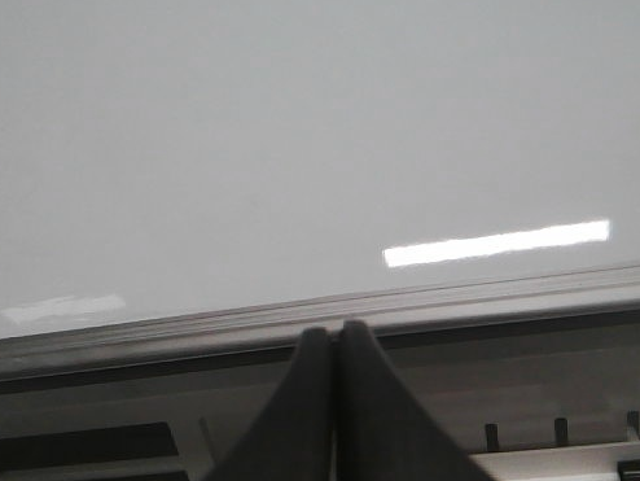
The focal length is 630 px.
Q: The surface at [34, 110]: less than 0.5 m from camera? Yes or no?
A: yes
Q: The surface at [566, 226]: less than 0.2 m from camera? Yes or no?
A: no
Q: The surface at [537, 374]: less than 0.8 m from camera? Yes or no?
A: yes
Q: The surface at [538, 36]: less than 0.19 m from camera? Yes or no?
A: no
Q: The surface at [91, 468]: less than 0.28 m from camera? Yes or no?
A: no
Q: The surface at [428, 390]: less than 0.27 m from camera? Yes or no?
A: no
